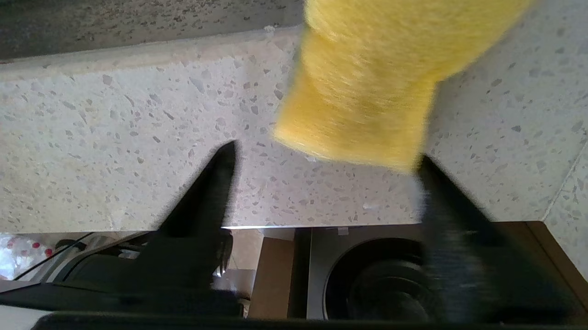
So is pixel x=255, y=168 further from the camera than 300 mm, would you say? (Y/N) N
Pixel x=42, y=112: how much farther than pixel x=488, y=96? 23 mm
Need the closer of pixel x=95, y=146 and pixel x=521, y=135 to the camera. Pixel x=521, y=135
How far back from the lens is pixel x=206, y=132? 140 mm
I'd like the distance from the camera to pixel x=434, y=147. 133 mm
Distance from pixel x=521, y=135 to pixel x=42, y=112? 221 mm
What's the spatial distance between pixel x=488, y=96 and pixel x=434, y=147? 29 mm
